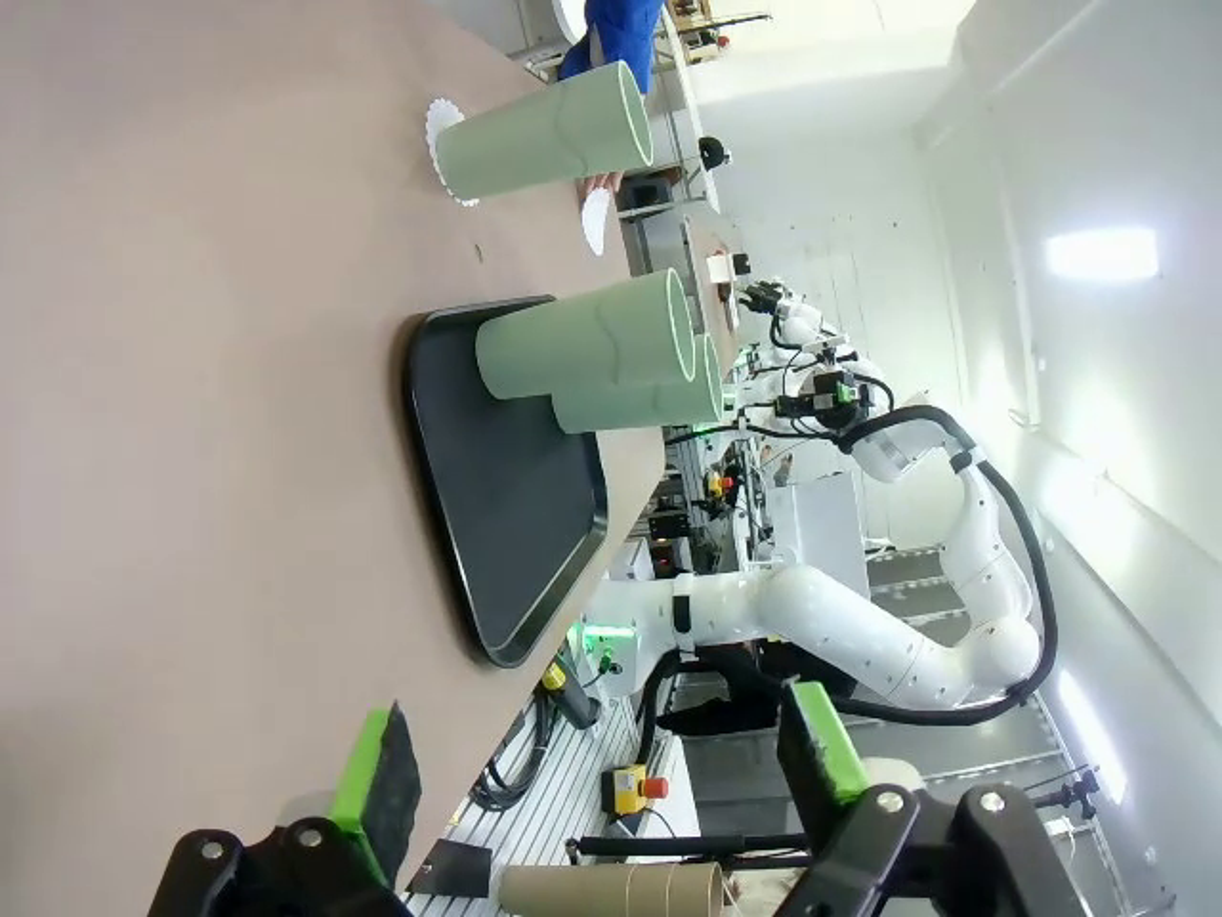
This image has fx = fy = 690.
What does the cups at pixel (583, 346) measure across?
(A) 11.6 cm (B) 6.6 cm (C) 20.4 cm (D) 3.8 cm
(B)
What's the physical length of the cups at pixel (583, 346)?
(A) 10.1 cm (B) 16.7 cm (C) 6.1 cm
(B)
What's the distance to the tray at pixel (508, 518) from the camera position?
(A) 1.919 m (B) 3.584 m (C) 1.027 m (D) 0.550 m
(D)
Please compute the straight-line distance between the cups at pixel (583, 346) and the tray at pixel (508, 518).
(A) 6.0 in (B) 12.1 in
(A)
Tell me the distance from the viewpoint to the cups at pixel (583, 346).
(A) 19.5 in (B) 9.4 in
(A)
